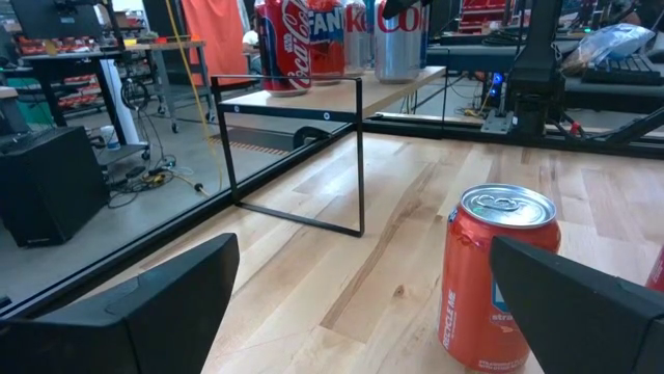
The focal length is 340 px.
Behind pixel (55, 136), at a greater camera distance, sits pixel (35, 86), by 0.7 m.
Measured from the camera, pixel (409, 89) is 0.5 m away.
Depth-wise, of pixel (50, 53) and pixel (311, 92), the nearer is pixel (311, 92).
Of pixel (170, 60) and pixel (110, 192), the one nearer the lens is pixel (110, 192).
